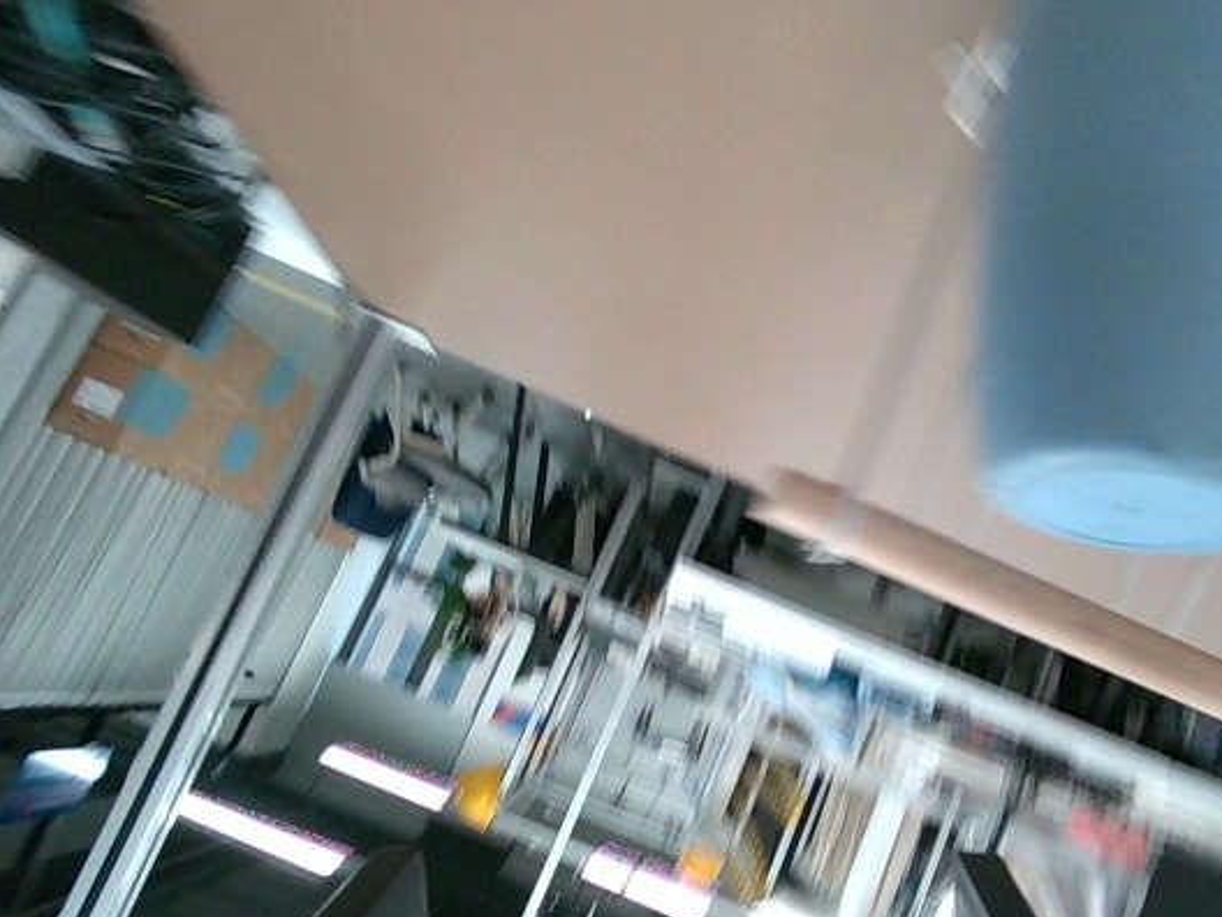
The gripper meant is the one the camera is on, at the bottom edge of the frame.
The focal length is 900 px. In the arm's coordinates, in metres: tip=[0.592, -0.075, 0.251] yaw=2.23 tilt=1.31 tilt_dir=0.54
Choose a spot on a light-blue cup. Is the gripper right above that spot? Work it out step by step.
Light-blue cup: at (1202, 255)
Spot straight below the gripper: above the image
Offset right in the image ≈ 0.035 m
Offset up in the image ≈ 0.049 m (as if seen from straight overhead; perspective puts the point's pixel below the landing spot)
Image right, in the arm's axes = (cos(yaw), sin(yaw)) = (cos(2.23), sin(2.23)) = (-0.612, 0.790)
Image up, in the arm's axes = (-sin(yaw), cos(yaw)) = (-0.790, -0.612)
Move = offset right · image right + offset up · image up = 0.035 · (-0.612, 0.790) + 0.049 · (-0.790, -0.612) = (-0.060, -0.002) m
Target = tip + move = (0.592, -0.075) + (-0.060, -0.002) = (0.532, -0.077) m
Distance to move = √((-0.060)² + (-0.002)²) = 0.060 m
Lined up (within 0.02 m)? 0.060 ≥ 0.02, so no
